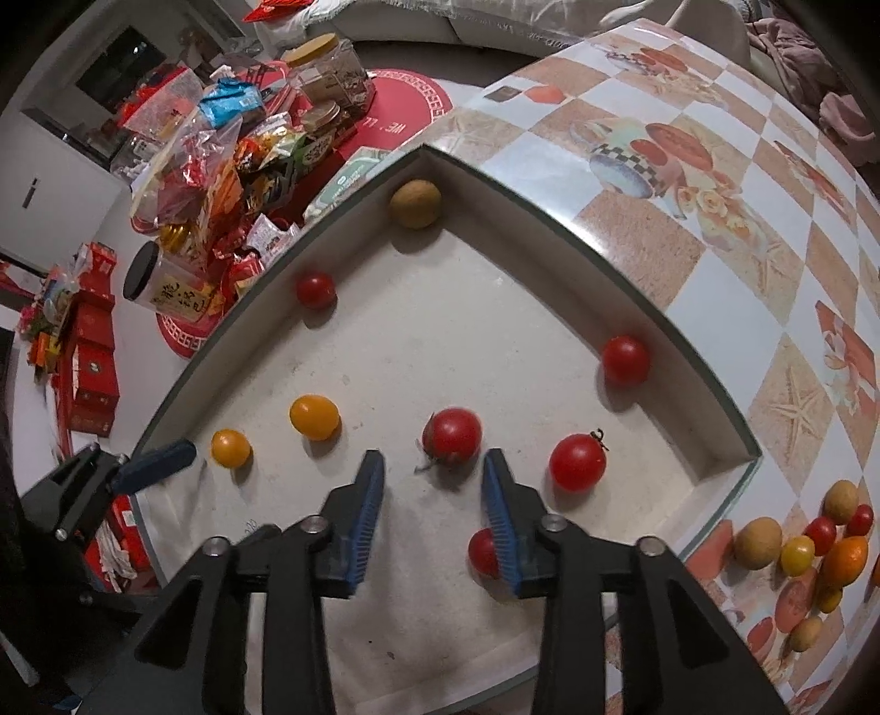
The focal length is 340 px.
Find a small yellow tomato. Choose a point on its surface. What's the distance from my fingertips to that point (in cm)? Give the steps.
Where the fingertips would meet: pixel (434, 468), depth ≈ 12.9 cm
Small yellow tomato: pixel (313, 413), depth ≈ 13.9 cm
Forward = object depth - fingertip depth = 13.9 - 12.9 = 1.0 cm
Right of the fingertips ≈ -5.2 cm
Down from the fingertips ≈ -2.0 cm
Straight-line distance = √(forward² + right² + down²) = √(1.0² + (-5.2)² + (-2.0)²) = 5.7 cm
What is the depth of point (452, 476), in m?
0.136
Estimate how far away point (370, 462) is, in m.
0.113
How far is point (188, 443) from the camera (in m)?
0.157
